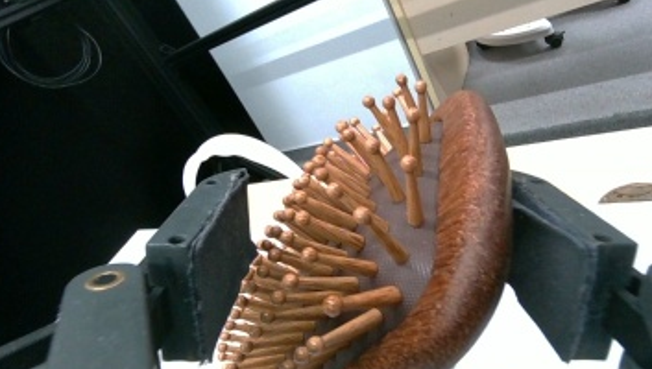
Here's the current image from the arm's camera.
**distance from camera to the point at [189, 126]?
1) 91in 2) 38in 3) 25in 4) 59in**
4

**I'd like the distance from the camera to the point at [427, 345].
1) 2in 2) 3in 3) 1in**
2

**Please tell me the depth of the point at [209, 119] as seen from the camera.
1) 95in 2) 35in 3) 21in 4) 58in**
4

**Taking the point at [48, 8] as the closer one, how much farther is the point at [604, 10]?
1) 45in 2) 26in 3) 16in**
3

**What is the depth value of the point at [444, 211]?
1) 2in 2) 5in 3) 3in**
3

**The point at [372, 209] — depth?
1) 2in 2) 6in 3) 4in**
3

